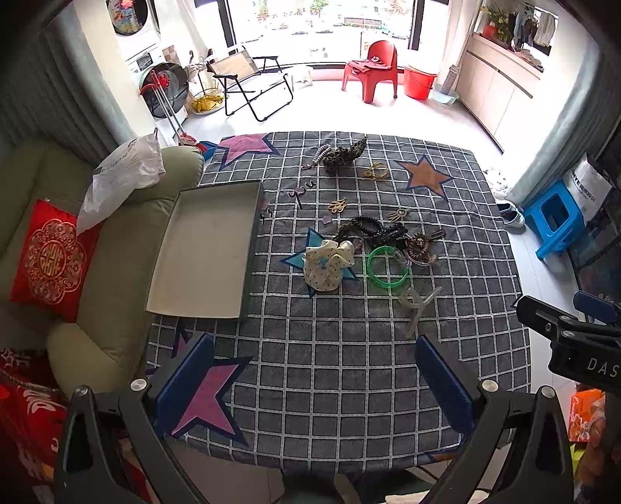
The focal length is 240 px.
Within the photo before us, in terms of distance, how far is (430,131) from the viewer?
1.48 m

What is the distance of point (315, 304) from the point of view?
398 millimetres

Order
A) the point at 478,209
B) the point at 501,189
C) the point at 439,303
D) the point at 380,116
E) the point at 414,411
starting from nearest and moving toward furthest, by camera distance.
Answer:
the point at 414,411 < the point at 439,303 < the point at 478,209 < the point at 501,189 < the point at 380,116

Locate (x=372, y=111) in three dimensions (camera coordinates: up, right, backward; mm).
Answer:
(1239, 476, -1596)

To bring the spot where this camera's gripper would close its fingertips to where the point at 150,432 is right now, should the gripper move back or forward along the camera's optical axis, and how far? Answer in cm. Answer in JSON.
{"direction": "back", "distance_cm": 8.4}

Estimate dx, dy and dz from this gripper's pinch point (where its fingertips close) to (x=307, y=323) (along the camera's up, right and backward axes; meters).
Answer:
(-0.061, -0.008, -0.255)

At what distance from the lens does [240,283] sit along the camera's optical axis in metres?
0.42

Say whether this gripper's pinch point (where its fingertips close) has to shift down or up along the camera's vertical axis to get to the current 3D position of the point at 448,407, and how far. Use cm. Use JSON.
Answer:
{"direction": "down", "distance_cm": 2.3}

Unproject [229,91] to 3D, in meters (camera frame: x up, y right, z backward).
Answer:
(1.360, -0.651, -1.431)

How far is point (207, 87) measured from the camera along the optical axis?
1684mm

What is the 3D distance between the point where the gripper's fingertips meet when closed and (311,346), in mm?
257

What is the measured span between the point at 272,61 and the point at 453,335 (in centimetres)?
245.9

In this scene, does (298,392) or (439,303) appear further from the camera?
(439,303)

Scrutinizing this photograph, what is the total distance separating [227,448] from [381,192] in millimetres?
584

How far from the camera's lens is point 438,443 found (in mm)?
277

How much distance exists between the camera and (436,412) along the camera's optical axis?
30.4 centimetres

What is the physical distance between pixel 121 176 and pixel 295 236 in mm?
705

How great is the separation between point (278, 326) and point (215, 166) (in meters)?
0.46

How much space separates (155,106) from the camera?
4.241ft

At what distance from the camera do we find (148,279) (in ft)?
1.90

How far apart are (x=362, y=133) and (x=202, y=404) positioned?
2.428 ft

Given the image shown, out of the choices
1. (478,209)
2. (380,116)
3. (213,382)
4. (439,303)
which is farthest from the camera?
(380,116)

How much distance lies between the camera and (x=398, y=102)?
1678 millimetres

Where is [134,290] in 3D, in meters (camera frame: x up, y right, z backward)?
(-0.072, -0.512, -0.547)

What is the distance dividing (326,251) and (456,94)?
2.53 m

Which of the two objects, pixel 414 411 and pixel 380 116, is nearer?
pixel 414 411

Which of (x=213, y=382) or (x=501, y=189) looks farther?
(x=501, y=189)
